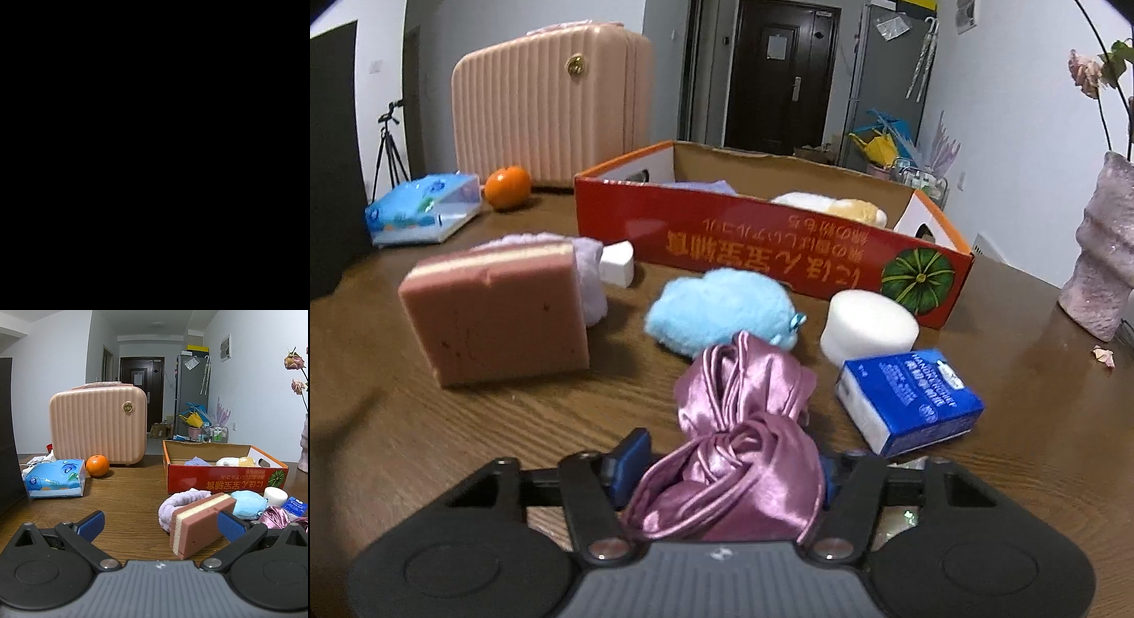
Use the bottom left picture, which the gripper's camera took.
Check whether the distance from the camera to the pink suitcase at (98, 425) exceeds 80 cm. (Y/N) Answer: N.
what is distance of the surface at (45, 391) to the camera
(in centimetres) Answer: About 239.2 cm.
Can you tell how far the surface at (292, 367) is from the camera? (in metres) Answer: About 0.342 m.
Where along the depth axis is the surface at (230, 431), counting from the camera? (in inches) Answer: About 77.6 in.
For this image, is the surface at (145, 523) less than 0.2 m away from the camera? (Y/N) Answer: N.
